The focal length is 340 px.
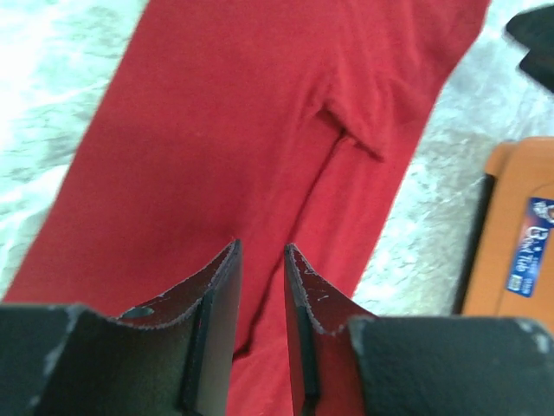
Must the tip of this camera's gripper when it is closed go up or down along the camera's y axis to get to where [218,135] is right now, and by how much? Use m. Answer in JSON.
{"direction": "up", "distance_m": 0.065}

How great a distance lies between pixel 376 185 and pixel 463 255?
251mm

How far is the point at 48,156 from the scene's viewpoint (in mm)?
164

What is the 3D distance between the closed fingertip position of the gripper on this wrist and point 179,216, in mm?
81

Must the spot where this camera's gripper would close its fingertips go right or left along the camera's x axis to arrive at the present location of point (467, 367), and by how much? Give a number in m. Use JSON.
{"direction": "right", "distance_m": 0.023}

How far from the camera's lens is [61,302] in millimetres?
181

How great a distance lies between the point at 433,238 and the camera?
415 mm

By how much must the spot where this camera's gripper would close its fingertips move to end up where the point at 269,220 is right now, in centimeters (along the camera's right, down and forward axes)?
(0.1, -1.0, 10.5)

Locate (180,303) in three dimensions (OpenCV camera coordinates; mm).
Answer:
(-23, 22, 80)

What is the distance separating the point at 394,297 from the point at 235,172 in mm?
265

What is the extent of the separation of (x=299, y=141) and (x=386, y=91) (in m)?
0.107

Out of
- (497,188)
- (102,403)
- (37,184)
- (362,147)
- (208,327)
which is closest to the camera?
(102,403)

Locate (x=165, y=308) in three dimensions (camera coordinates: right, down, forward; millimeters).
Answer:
(-25, 22, 77)

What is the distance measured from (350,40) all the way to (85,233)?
0.230m

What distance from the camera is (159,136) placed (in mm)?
193

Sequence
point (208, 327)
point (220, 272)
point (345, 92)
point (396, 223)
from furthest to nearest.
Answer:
1. point (396, 223)
2. point (345, 92)
3. point (220, 272)
4. point (208, 327)

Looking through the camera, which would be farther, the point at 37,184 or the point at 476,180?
the point at 476,180

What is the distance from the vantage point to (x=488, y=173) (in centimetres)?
47.2

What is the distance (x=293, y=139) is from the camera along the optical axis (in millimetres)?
249

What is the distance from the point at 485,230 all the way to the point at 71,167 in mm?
480

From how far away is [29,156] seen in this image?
15.9 cm

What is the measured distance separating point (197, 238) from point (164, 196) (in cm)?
3.6

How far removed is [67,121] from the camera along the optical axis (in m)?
0.165

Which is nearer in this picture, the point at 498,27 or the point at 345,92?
the point at 345,92

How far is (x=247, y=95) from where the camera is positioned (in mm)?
220

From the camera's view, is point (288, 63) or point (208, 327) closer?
point (208, 327)

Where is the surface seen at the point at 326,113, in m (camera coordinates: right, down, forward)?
(0.039, -0.074, 0.261)
